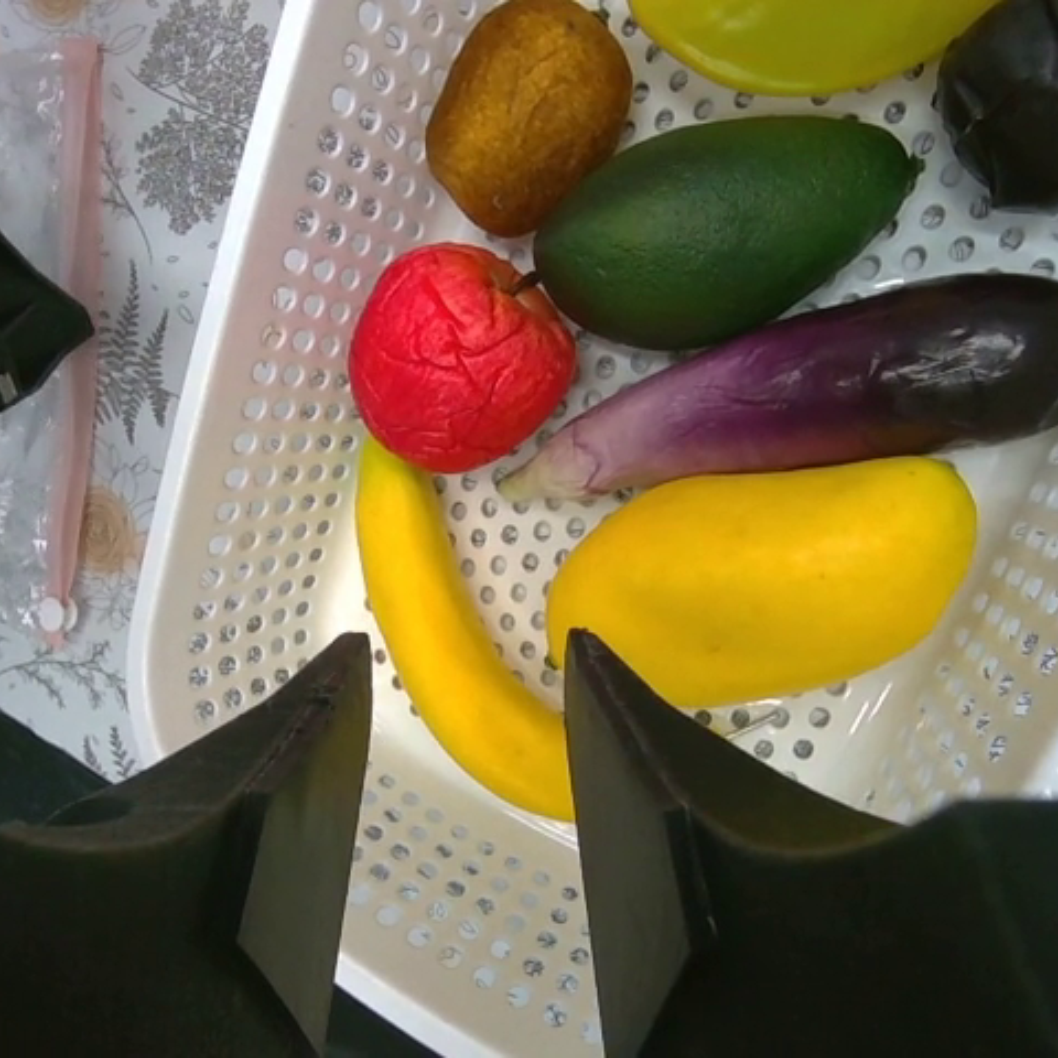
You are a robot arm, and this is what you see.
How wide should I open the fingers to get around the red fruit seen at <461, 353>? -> 6.2 cm
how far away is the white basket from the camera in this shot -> 27.0 cm
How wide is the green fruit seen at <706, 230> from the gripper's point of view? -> 5.5 cm
